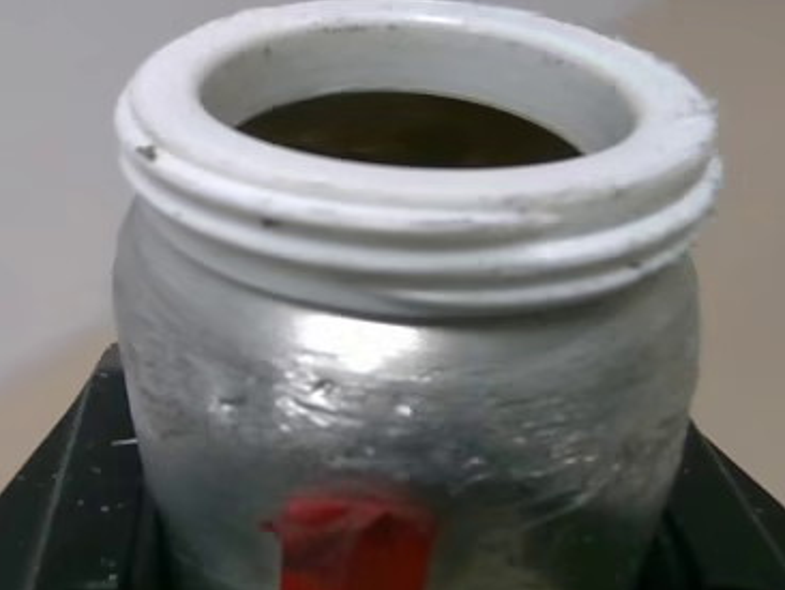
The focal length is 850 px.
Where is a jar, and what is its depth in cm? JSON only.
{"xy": [412, 376], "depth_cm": 5.3}
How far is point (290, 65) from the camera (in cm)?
6.6
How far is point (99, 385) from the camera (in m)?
0.074
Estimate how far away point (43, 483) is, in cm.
6.5
